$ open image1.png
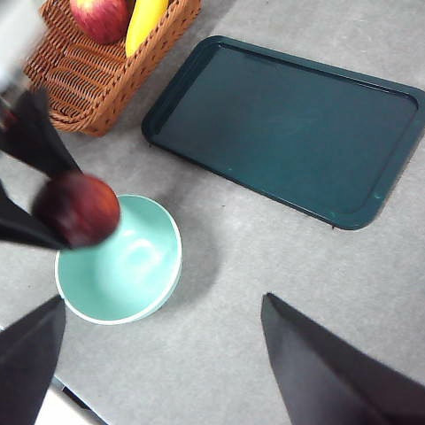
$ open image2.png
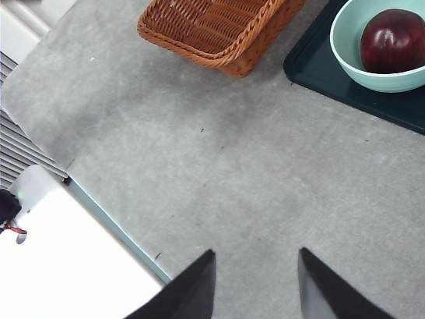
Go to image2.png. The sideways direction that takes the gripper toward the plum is right.
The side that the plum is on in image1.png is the left.
